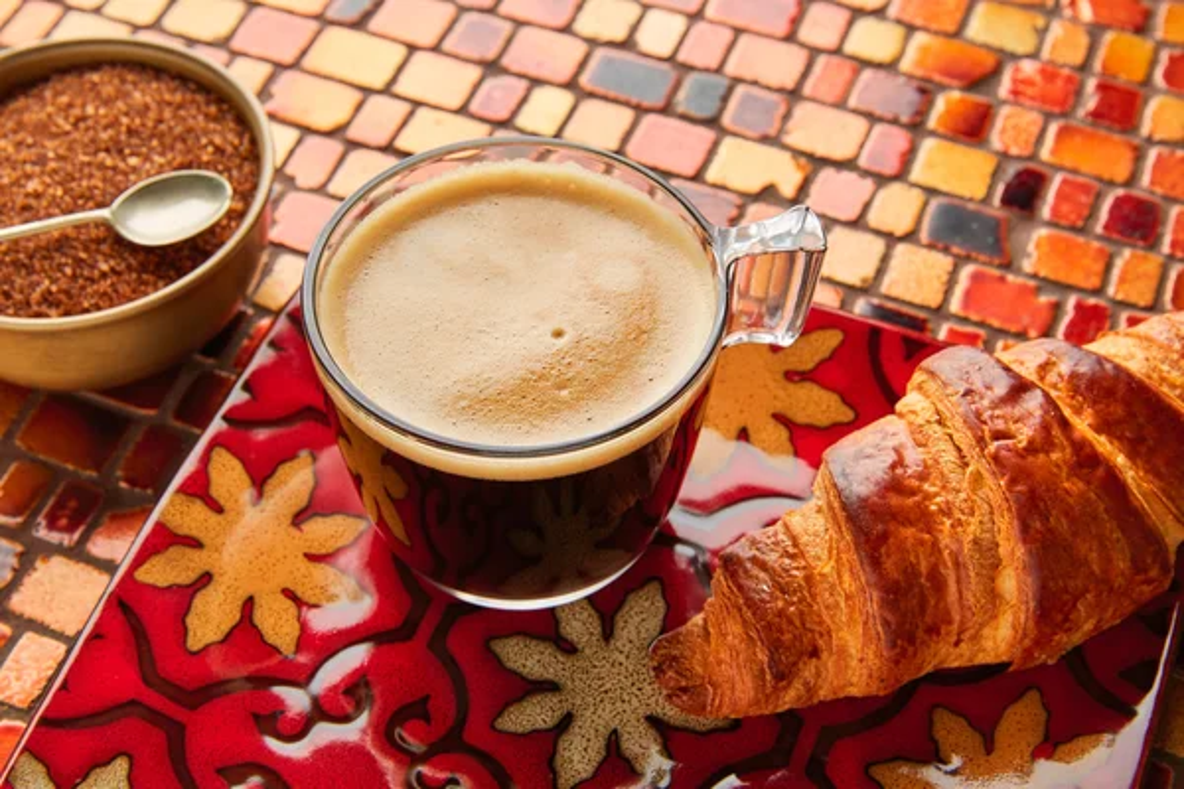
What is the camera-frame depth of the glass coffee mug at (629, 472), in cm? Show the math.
Opposite edges: (301, 286), (817, 286)
True size parallel to the image plane ≈ 9.6 cm
Size in pixels = 817 − 301 = 516 px
Focal length ≈ 1760 px
Depth = focal length × true size ÷ size in pixels = 1760 × 9.6 ÷ 516 = 32.7 cm
